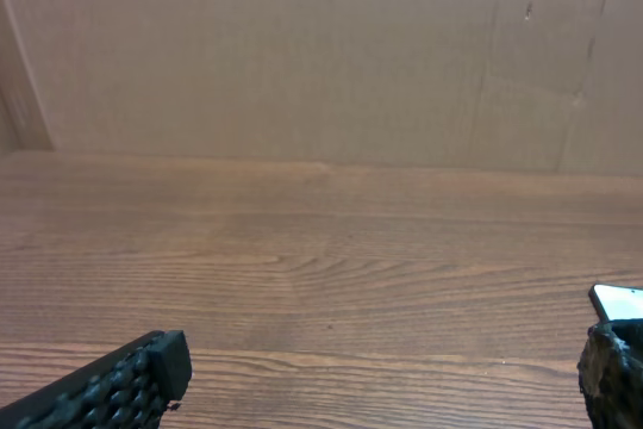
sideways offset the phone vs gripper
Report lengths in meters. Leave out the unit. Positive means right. 0.231
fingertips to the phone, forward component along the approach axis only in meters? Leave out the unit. 0.208
